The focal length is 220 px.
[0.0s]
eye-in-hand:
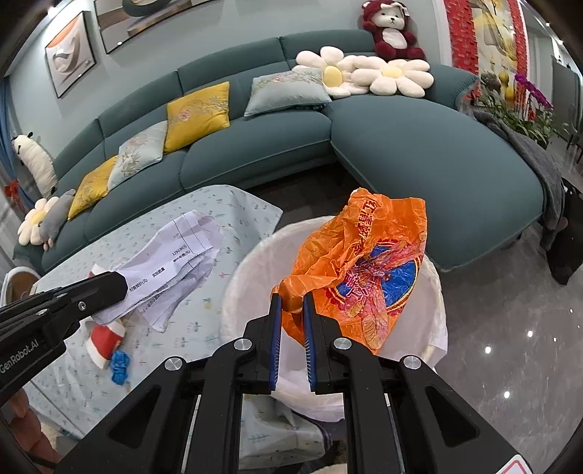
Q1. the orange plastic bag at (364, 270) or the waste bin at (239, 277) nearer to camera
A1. Of the orange plastic bag at (364, 270) and the waste bin at (239, 277), the one in front from the camera's view is the orange plastic bag.

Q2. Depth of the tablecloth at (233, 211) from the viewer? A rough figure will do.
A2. The distance from the camera to the tablecloth at (233, 211) is 45 centimeters.

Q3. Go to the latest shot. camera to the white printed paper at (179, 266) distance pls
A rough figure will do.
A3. Seen from the camera, the white printed paper at (179, 266) lies at a depth of 14 centimeters.

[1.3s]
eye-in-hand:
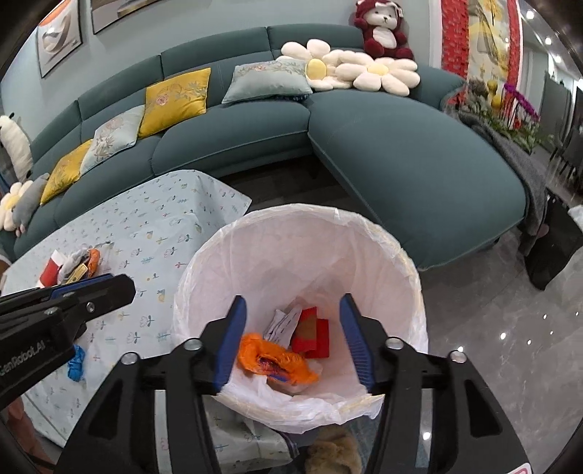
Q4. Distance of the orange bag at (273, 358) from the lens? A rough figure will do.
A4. The orange bag at (273, 358) appears at a camera distance of 33 centimeters.

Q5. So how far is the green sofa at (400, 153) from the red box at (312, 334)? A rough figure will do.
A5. From the green sofa at (400, 153) to the red box at (312, 334) it is 47 centimeters.

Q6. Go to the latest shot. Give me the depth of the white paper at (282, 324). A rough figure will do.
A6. The white paper at (282, 324) has a depth from the camera of 40 centimeters.

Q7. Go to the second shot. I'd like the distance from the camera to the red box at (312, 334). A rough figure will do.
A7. The red box at (312, 334) has a depth from the camera of 39 centimeters.

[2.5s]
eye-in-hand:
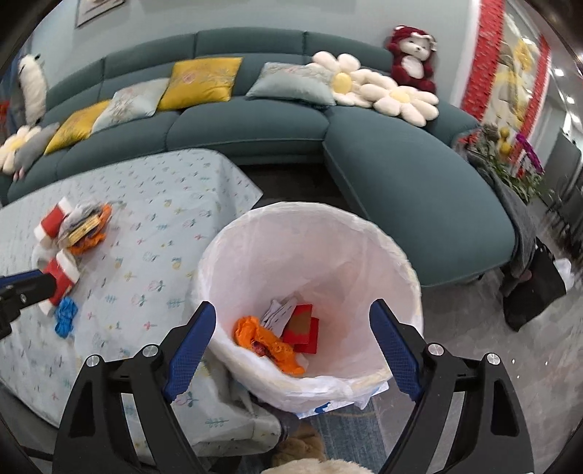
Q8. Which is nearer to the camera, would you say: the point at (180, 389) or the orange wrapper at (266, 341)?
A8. For the point at (180, 389) versus the orange wrapper at (266, 341), closer to the camera is the point at (180, 389).

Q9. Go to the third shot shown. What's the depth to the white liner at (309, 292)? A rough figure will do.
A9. The camera's distance to the white liner at (309, 292) comes out to 42 centimeters.

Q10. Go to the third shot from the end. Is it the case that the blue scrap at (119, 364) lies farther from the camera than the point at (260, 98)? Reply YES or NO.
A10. NO

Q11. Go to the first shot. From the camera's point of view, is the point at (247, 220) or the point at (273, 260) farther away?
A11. Out of the point at (273, 260) and the point at (247, 220), the one further from the camera is the point at (247, 220).

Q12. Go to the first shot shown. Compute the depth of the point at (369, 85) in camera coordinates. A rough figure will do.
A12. The z-distance from the camera to the point at (369, 85) is 101 centimeters.

